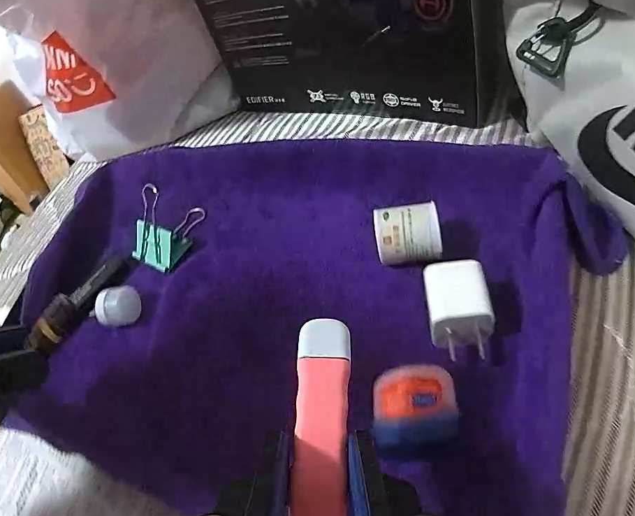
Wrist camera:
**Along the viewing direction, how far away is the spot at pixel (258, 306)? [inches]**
9.0 inches

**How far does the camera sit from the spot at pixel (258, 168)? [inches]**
10.9 inches

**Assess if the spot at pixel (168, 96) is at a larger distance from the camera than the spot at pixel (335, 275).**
yep

